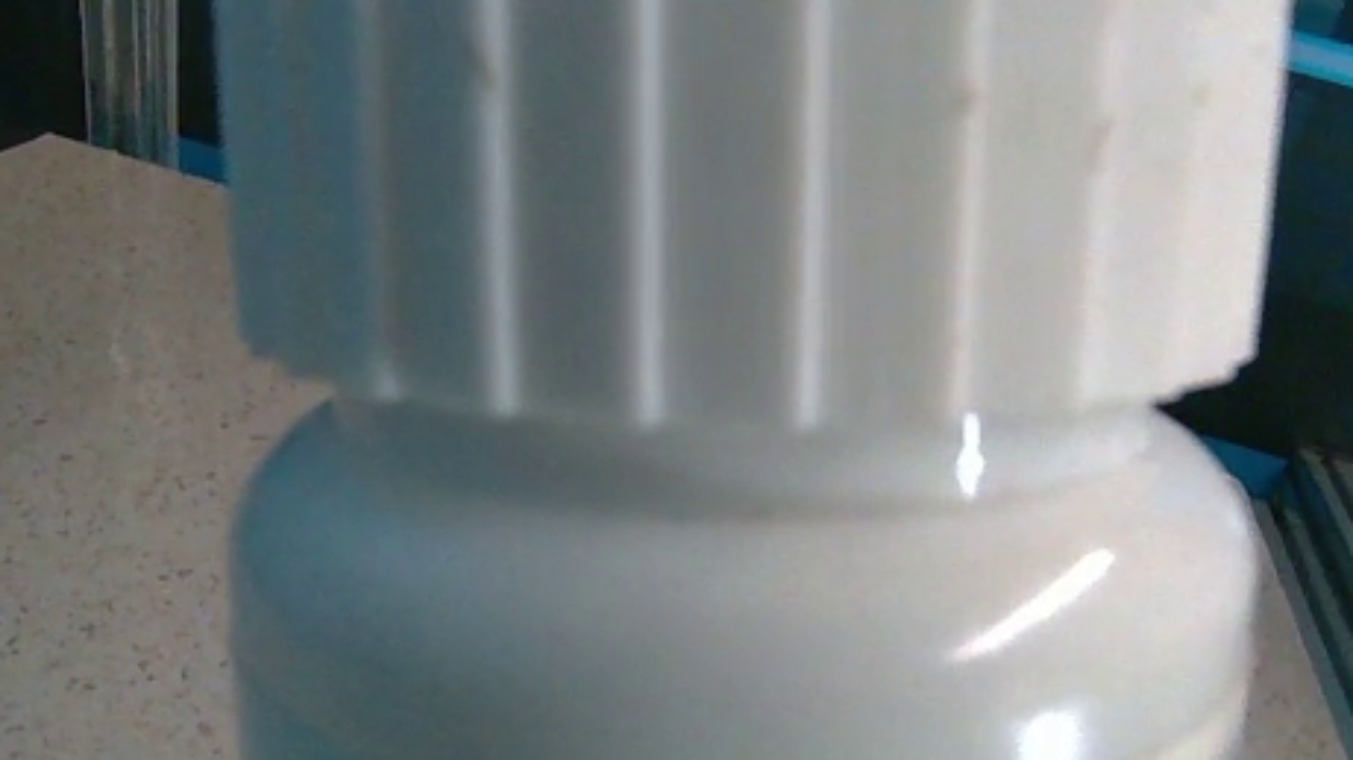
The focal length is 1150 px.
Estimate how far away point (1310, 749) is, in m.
0.432
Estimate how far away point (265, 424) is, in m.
0.469
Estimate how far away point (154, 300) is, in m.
0.532
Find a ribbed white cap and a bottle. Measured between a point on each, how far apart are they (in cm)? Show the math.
Ribbed white cap: at (805, 133), depth ≈ 4.7 cm
Bottle: at (746, 215), depth ≈ 4.8 cm
Offset in the image plane ≈ 0.4 cm
Depth offset = 4.8 - 4.7 = 0.1 cm
Straight-line distance = sqrt(offset in the image plane^2 + depth offset^2) = sqrt(0.4^2 + 0.1^2) = 0.4 cm
